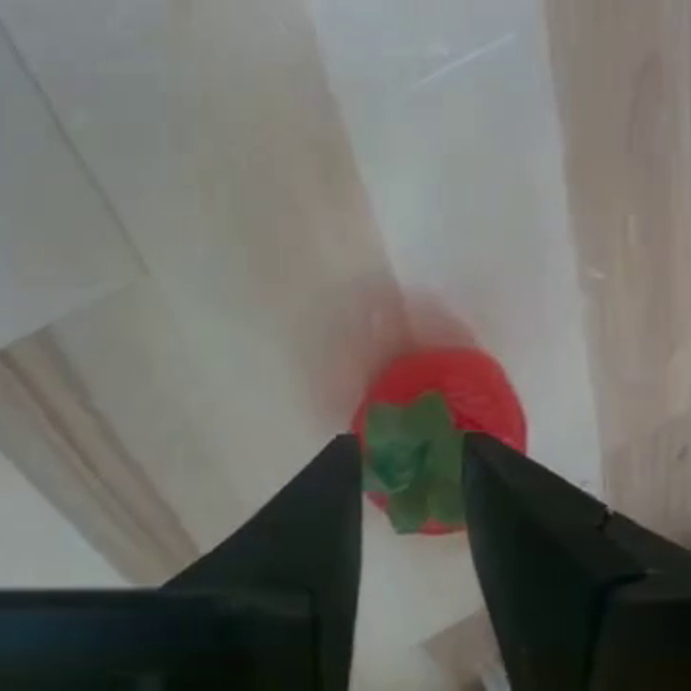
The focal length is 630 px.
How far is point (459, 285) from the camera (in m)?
0.140
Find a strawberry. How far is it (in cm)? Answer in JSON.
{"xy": [438, 396], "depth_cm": 12.3}
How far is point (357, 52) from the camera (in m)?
0.109
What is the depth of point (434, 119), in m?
0.119
